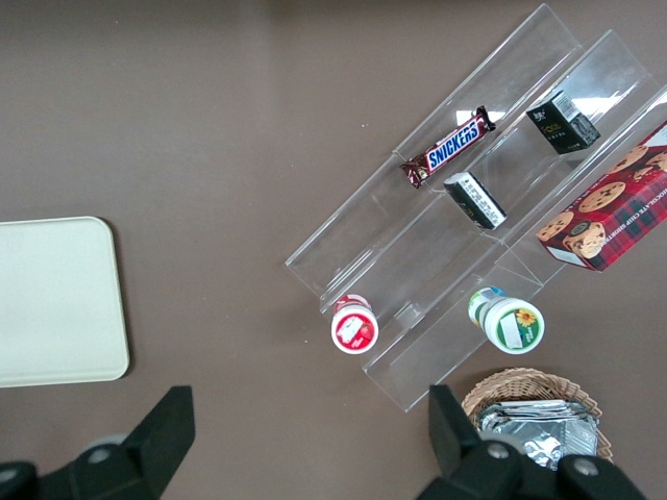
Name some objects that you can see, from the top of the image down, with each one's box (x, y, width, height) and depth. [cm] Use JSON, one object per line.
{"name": "clear acrylic tiered shelf", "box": [287, 5, 371, 405], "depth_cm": 62.2}
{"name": "small black box", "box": [527, 91, 73, 63], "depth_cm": 45.7}
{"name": "chocolate candy bar", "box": [401, 106, 95, 83], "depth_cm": 53.2}
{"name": "chocolate candy bar", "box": [444, 172, 63, 57], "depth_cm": 45.8}
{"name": "white green-lidded container", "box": [468, 286, 77, 68], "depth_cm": 38.3}
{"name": "white red-lidded container", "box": [331, 294, 48, 60], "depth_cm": 43.2}
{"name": "round wicker basket", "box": [462, 368, 151, 93], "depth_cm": 62.2}

